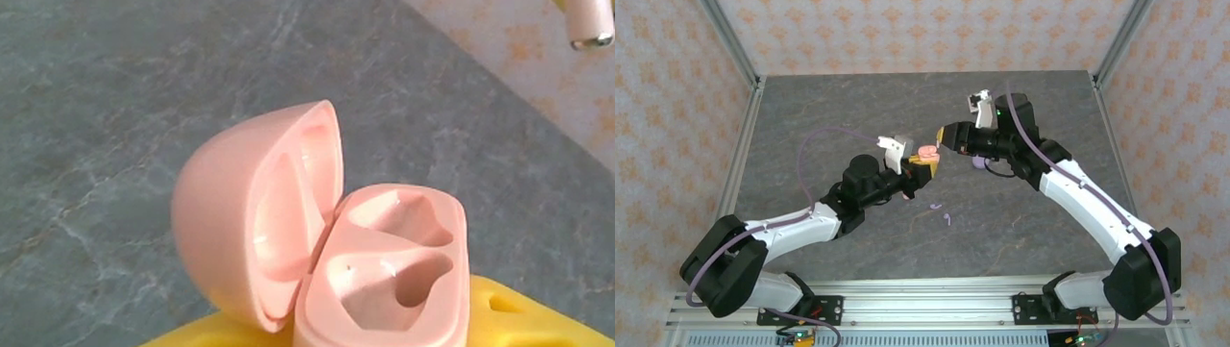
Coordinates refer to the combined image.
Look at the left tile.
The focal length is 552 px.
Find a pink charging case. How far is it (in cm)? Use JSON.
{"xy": [383, 311], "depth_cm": 7.1}
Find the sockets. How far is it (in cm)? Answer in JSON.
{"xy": [401, 255], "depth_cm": 7.5}
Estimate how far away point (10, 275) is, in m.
0.260
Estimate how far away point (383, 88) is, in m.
0.534
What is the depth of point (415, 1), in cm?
77.5
